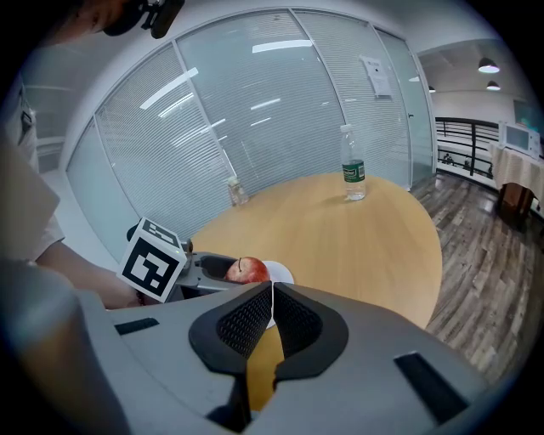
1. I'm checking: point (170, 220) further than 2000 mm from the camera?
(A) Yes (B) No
(B) No
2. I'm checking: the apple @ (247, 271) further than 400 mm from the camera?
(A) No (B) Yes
(A) No
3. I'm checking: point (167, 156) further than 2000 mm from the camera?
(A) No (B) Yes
(A) No
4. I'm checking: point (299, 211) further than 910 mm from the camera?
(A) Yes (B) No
(B) No
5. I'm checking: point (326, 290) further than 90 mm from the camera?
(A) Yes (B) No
(A) Yes
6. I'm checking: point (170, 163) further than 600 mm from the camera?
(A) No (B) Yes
(B) Yes
